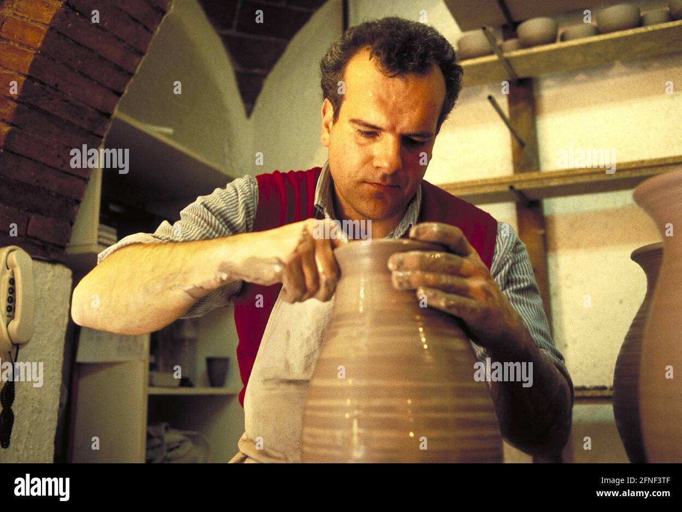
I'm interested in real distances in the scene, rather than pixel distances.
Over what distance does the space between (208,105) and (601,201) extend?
6.92ft

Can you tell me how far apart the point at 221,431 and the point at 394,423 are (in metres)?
2.55

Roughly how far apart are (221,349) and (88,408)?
2.88ft

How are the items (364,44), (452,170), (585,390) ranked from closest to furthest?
1. (364,44)
2. (585,390)
3. (452,170)

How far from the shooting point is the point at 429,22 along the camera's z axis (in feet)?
10.6

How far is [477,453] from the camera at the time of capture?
24.6 inches

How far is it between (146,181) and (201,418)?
3.91 feet

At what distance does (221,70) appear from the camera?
349cm

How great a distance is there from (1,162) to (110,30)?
63 centimetres

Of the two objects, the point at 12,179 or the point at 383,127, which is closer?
the point at 383,127

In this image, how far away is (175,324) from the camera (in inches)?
119

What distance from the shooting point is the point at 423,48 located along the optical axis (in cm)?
132

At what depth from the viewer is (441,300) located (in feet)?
2.22

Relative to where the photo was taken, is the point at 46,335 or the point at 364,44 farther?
the point at 46,335

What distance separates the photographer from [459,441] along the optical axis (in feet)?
2.01

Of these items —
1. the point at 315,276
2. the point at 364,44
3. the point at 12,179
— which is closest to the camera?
the point at 315,276

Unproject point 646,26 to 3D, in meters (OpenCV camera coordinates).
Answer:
(1.22, -0.92, 2.46)

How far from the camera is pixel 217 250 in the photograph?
2.94 feet

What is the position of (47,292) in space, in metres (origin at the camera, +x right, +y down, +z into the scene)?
(-0.98, 0.12, 2.06)

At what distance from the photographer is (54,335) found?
6.85ft

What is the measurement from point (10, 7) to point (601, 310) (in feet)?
8.30

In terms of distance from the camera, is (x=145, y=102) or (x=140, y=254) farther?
(x=145, y=102)

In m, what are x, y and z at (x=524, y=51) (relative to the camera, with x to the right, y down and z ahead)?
(0.77, -0.86, 2.59)
